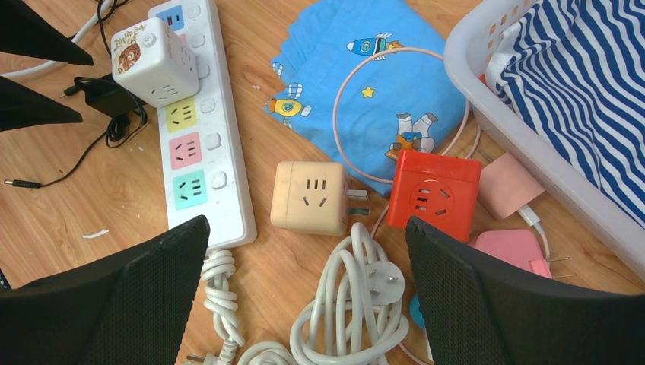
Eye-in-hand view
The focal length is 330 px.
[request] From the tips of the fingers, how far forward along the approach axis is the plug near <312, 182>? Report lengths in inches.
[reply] Moving straight along its axis, the tool tip reaches the level of the plug near <312, 182> after 3.5 inches.
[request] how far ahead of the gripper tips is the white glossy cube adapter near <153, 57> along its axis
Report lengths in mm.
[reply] To be level with the white glossy cube adapter near <153, 57>, the gripper must still advance 188 millimetres.
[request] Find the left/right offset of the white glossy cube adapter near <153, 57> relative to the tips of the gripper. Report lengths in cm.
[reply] I need to move sideways to line up with the white glossy cube adapter near <153, 57>, and the move is 14.3 centimetres left.
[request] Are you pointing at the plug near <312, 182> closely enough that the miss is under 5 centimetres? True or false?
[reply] false
